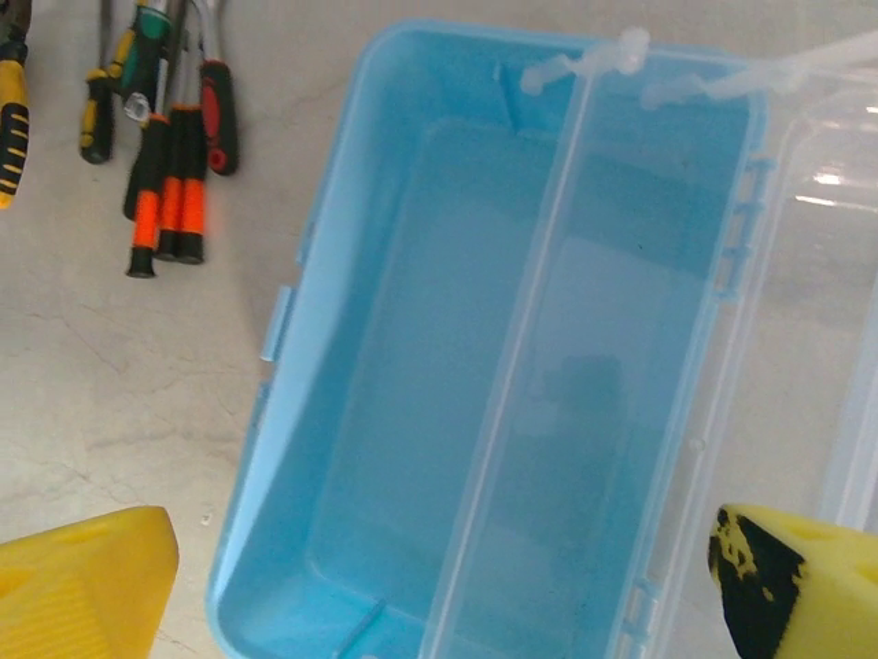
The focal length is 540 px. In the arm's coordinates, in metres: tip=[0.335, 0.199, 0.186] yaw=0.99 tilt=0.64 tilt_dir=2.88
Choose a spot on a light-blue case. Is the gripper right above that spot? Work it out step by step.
Light-blue case: pixel (295, 357)
Going straight down, the gripper lands at: (521, 453)
Gap right in the picture ~ -0.087 m
Gap up in the picture ~ 0.043 m
Picture right, in the arm's axes = (cos(yaw), sin(yaw)) = (cos(0.99), sin(0.99)) = (0.549, 0.836)
Picture up, in the arm's axes = (-sin(yaw), cos(yaw)) = (-0.836, 0.549)
Move = gap right * picture right + gap up * picture up = -0.087 * (0.549, 0.836) + 0.043 * (-0.836, 0.549) = (-0.084, -0.049) m
Target = tip + move = (0.335, 0.199) + (-0.084, -0.049) = (0.251, 0.150) m
Length of the move = sqrt((-0.084)**2 + (-0.049)**2) = 0.097 m
Lined up (within 0.02 m)? 0.097 >= 0.02, so no
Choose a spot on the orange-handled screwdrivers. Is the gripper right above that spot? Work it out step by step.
Orange-handled screwdrivers: pixel (172, 192)
Going straight down, the gripper lands at: (521, 453)
Gap right in the picture ~ -0.195 m
Gap up in the picture ~ 0.147 m
Picture right, in the arm's axes = (cos(yaw), sin(yaw)) = (cos(0.99), sin(0.99)) = (0.549, 0.836)
Picture up, in the arm's axes = (-sin(yaw), cos(yaw)) = (-0.836, 0.549)
Move = gap right * picture right + gap up * picture up = -0.195 * (0.549, 0.836) + 0.147 * (-0.836, 0.549) = (-0.230, -0.082) m
Target = tip + move = (0.335, 0.199) + (-0.230, -0.082) = (0.105, 0.117) m
Length of the move = sqrt((-0.230)**2 + (-0.082)**2) = 0.244 m
Lined up (within 0.02 m)? 0.244 >= 0.02, so no
